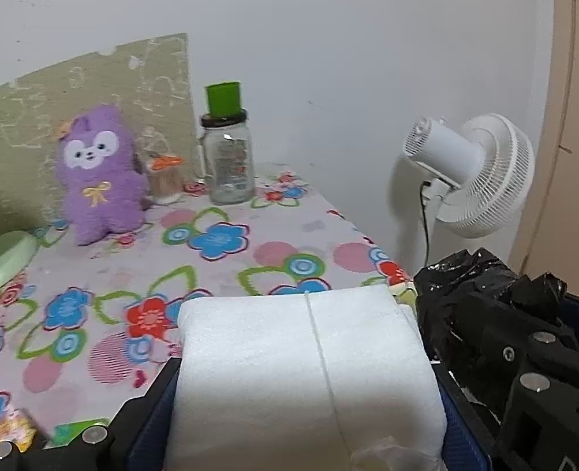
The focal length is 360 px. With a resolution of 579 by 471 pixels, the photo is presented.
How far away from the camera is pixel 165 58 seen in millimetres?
540

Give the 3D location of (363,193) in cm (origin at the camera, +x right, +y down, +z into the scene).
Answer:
(17.6, -10.1, 83.7)

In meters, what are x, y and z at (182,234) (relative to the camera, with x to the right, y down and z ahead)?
(-0.152, -0.002, 0.490)

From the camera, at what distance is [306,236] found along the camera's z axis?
46.7 cm

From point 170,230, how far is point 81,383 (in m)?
0.274

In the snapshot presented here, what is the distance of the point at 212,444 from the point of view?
0.264ft

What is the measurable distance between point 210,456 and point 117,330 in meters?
0.305

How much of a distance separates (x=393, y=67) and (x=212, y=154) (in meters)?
0.463

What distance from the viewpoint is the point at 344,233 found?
47.3 cm

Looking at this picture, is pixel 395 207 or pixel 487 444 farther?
pixel 395 207

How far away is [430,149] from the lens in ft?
2.097

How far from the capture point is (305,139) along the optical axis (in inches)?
28.26

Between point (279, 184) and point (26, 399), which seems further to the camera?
point (279, 184)

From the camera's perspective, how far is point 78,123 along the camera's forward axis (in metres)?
0.500

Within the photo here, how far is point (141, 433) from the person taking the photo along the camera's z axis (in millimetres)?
70

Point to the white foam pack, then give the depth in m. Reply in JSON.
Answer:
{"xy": [300, 386], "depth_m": 0.091}

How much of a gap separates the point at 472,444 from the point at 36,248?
640mm

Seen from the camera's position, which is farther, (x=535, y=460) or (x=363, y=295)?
(x=363, y=295)
